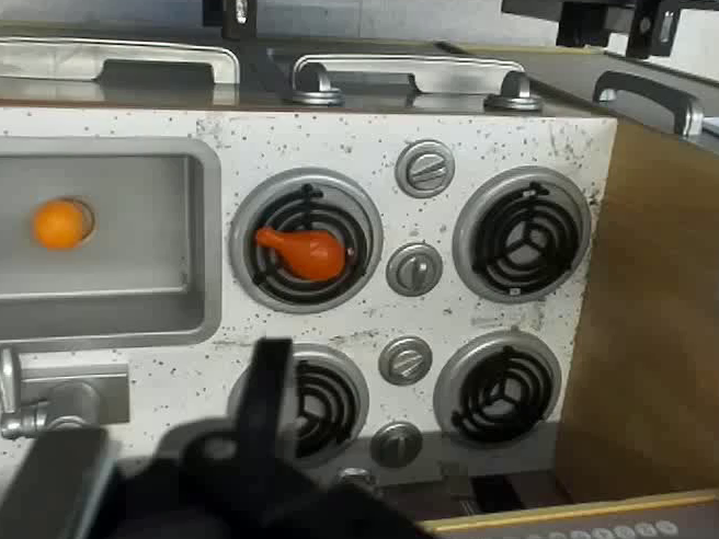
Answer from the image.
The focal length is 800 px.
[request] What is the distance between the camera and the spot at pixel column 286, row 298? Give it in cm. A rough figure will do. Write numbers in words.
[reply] Sixty-eight centimetres
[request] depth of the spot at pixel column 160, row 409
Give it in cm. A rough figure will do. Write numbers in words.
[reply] Seventy-one centimetres
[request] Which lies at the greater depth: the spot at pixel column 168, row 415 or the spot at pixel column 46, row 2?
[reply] The spot at pixel column 46, row 2
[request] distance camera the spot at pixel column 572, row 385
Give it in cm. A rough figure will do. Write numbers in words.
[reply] Seventy-eight centimetres
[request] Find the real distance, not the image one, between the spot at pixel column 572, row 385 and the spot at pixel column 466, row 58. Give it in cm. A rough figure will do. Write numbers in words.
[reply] Thirty-three centimetres
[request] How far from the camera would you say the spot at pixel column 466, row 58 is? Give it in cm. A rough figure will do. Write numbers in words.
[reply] Seventy-five centimetres
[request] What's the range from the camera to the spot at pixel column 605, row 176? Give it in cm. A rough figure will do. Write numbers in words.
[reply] Seventy-one centimetres
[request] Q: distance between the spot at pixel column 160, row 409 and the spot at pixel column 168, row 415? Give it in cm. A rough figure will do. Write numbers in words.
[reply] One centimetre
